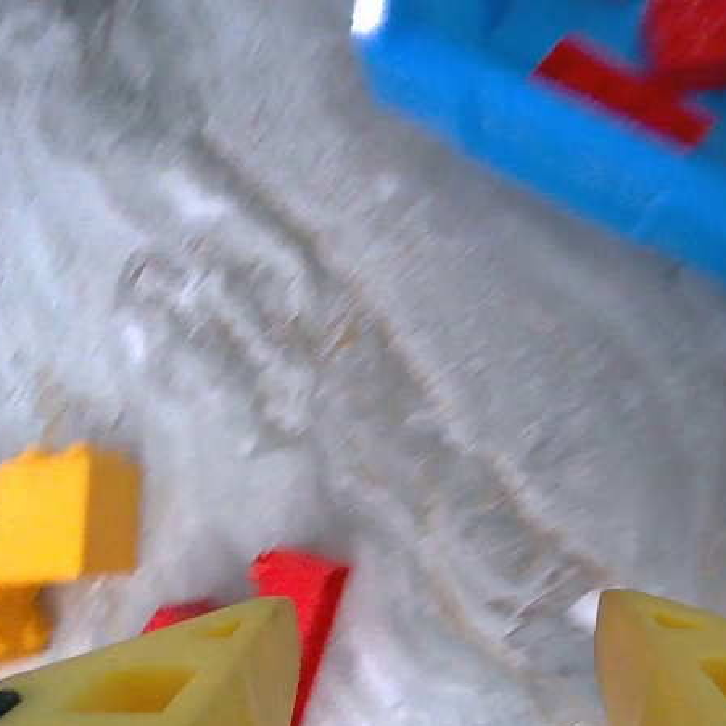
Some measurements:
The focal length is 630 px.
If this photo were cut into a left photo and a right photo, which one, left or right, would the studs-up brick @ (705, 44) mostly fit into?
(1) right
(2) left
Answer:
1
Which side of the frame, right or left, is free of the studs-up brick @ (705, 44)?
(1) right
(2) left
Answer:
2
